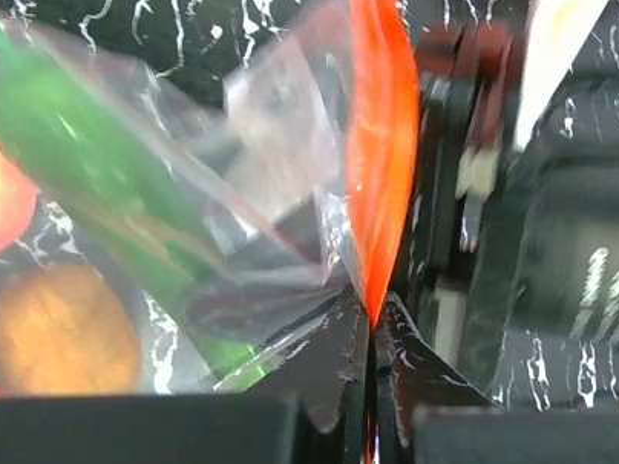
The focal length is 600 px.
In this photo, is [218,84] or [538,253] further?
[218,84]

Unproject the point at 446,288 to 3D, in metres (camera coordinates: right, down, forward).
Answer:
(0.035, 0.014, 0.148)

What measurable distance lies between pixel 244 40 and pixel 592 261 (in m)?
0.253

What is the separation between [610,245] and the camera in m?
0.136

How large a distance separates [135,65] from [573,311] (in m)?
0.247

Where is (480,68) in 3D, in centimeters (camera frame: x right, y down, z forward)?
(4.0, -3.9, 13.6)

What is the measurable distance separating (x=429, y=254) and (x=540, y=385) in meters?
0.352

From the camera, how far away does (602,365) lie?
486 mm

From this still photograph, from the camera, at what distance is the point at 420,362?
0.094 meters

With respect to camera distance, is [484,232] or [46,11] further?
[46,11]

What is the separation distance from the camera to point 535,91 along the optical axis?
0.123m

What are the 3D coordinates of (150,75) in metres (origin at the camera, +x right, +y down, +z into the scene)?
(-0.079, -0.079, 0.311)

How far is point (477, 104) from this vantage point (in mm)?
130

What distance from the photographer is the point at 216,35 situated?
0.330 meters

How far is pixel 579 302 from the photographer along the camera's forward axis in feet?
0.461

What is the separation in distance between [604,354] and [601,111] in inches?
8.41

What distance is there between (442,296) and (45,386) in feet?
0.648

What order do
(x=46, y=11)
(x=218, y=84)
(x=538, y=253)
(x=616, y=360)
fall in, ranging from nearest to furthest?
1. (x=538, y=253)
2. (x=46, y=11)
3. (x=218, y=84)
4. (x=616, y=360)

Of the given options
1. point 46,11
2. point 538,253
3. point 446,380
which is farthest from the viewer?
point 46,11

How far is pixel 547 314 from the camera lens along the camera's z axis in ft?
0.478

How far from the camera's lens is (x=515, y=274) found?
0.133m

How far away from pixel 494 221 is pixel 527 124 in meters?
0.022

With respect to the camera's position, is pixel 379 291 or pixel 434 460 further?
pixel 379 291
